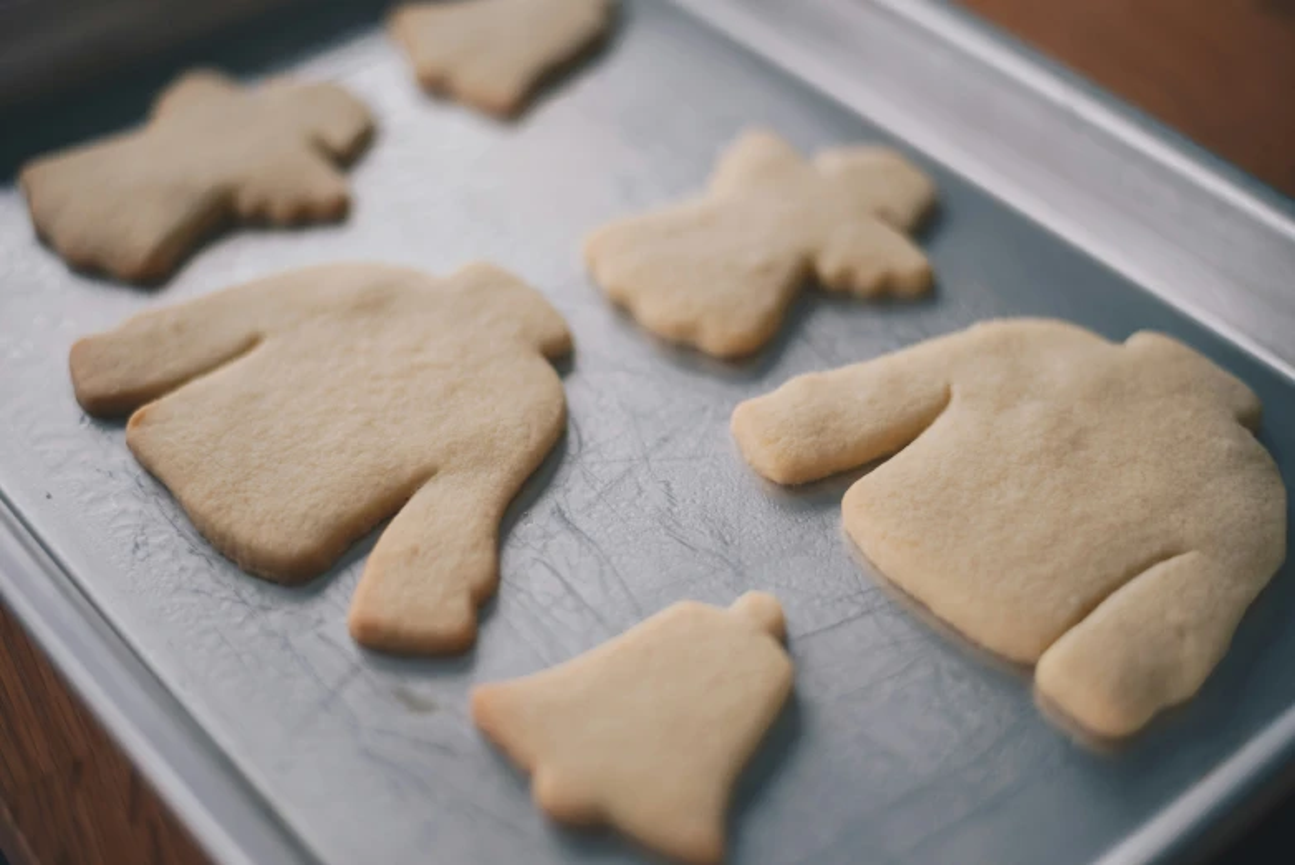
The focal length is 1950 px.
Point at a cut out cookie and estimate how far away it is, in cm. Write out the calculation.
Location: (345, 428)
Edge pixels: (72, 368), (534, 468)
Span in pixels = √((534 - 72)² + (468 - 368)²) = 473 px
Physical span ≈ 8.8 cm
Depth = focal length × physical span / span in pixels = 1950 × 8.8 / 473 = 36.3 cm
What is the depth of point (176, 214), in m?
0.403
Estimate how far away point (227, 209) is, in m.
0.413
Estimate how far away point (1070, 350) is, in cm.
38.2
